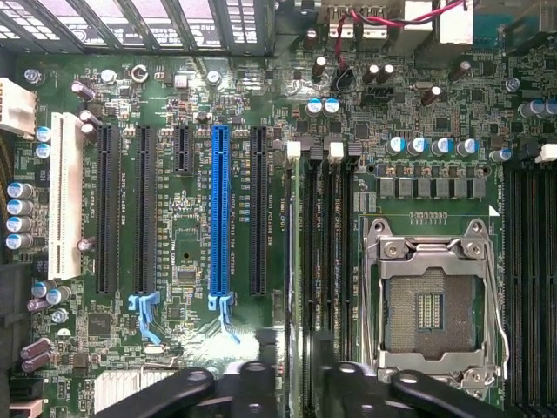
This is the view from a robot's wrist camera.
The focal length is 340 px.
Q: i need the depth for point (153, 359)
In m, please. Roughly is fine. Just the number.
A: 0.19
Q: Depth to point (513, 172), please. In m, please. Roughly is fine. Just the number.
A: 0.19
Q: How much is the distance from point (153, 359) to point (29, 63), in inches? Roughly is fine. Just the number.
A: 7
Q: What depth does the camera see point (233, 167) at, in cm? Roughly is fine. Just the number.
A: 19
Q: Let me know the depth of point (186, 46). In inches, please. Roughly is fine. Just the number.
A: 7
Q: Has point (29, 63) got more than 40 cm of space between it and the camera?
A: nope
